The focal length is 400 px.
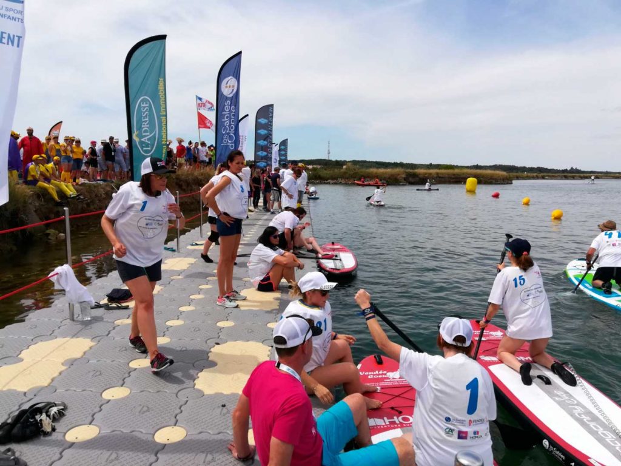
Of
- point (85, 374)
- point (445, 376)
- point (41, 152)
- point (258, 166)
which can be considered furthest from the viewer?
point (258, 166)

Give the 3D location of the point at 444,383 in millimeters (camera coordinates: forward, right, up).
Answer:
(2518, 847, -954)

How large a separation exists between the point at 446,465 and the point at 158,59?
18.7 feet

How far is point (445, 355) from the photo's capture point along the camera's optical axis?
8.86 ft

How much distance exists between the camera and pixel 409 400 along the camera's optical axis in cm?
391

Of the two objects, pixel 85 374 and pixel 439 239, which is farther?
pixel 439 239

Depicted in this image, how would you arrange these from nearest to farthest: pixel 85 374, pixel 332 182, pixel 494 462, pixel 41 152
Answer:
1. pixel 494 462
2. pixel 85 374
3. pixel 41 152
4. pixel 332 182

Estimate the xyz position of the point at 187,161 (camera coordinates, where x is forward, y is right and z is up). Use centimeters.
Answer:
(2422, -752, 434)

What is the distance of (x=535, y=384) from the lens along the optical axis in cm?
445

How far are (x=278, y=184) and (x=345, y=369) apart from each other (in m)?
13.2

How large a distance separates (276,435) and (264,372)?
381mm

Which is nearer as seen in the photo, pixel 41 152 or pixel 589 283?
pixel 589 283

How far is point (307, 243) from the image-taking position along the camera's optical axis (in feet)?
33.7

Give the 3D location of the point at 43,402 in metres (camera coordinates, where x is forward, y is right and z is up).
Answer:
(3.18, -2.13, -1.36)

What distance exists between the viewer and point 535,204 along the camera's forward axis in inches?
1499

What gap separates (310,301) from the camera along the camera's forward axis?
369 cm

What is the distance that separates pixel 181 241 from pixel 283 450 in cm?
956

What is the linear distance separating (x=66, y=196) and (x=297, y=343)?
1423 cm

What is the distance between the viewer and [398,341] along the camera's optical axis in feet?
22.1

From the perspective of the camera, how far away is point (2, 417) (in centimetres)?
309

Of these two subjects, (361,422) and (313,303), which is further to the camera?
(313,303)

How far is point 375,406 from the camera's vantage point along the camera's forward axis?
3.71 metres

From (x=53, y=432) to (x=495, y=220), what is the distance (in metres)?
26.3
